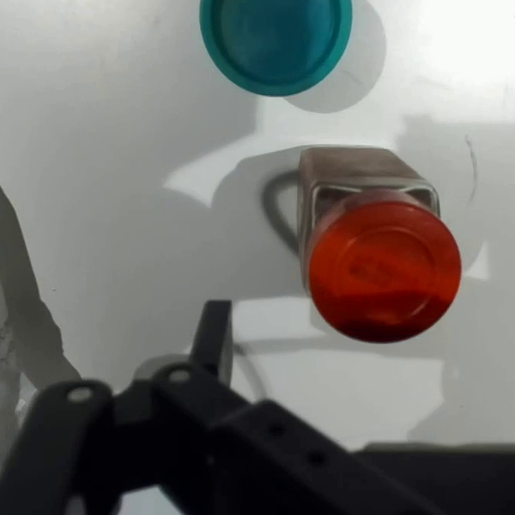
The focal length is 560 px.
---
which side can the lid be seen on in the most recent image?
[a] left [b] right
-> b
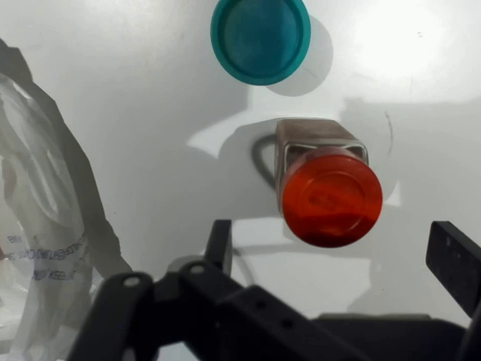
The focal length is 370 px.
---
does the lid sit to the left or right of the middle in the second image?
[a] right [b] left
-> a
